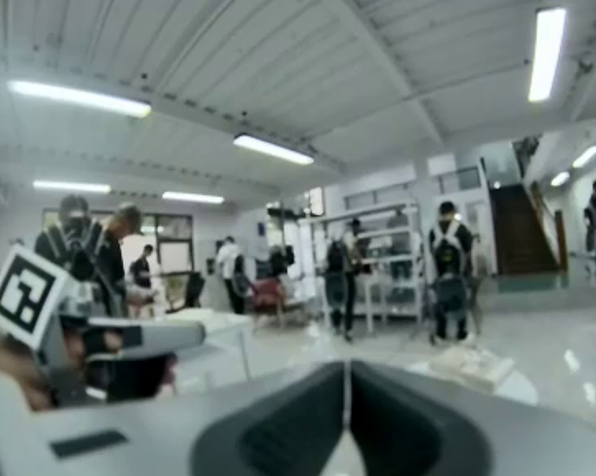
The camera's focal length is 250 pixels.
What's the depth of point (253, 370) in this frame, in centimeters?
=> 257.4
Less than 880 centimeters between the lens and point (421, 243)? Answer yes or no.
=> Yes.
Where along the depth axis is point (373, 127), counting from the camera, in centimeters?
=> 324.9
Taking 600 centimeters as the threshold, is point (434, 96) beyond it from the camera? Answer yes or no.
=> No.
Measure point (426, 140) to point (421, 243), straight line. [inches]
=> 69.3
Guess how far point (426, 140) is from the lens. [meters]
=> 3.557
